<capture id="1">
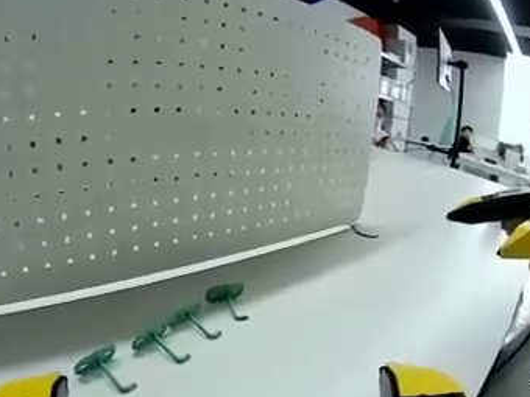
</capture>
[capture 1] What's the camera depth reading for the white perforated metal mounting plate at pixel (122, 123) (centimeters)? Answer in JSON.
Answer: {"result_cm": 30.3}
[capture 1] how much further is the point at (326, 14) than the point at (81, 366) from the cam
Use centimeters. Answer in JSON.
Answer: {"result_cm": 22.7}
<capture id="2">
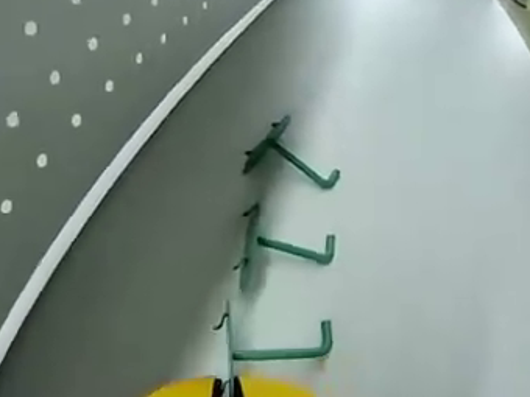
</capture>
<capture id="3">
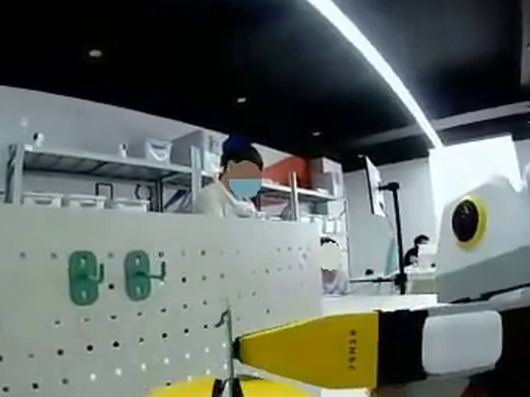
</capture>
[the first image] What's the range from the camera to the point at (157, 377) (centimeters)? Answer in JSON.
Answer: {"result_cm": 23.6}
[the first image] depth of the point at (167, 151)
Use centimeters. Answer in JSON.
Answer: {"result_cm": 34.5}
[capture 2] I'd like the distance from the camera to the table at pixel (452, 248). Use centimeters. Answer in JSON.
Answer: {"result_cm": 15.8}
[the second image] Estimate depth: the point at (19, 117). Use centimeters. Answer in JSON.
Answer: {"result_cm": 9.9}
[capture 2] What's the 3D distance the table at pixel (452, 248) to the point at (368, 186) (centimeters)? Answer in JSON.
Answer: {"result_cm": 5.9}
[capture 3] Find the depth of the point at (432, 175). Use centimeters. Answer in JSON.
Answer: {"result_cm": 547.4}
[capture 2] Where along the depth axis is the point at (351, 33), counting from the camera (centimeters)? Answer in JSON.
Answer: {"result_cm": 27.5}
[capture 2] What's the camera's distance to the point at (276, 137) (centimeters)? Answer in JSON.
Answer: {"result_cm": 18.5}
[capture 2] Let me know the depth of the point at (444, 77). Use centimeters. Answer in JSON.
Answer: {"result_cm": 24.8}
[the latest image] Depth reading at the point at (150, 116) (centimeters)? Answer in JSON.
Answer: {"result_cm": 321.9}
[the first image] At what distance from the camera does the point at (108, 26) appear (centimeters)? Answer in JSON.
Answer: {"result_cm": 26.2}
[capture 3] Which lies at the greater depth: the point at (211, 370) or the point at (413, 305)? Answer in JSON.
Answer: {"result": "point at (413, 305)"}
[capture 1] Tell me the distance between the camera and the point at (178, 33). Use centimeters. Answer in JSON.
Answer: {"result_cm": 31.2}
